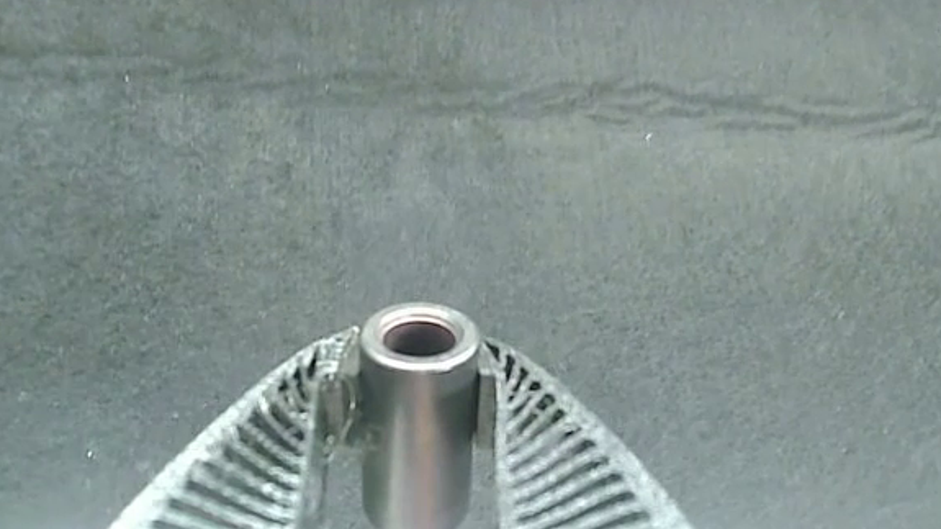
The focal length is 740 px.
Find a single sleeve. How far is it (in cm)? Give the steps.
Position in the image: (416, 459)
Edge pixels: (355, 418), (477, 429)
Size in the image = √((477 - 355)² + (429 - 418)²) = 122 px
Real size ≈ 2.1 cm
Depth = focal length · real size / size in the image = 740 · 2.1 / 122 = 12.7 cm
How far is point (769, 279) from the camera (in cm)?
28.0
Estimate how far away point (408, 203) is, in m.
0.248
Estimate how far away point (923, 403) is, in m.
0.281
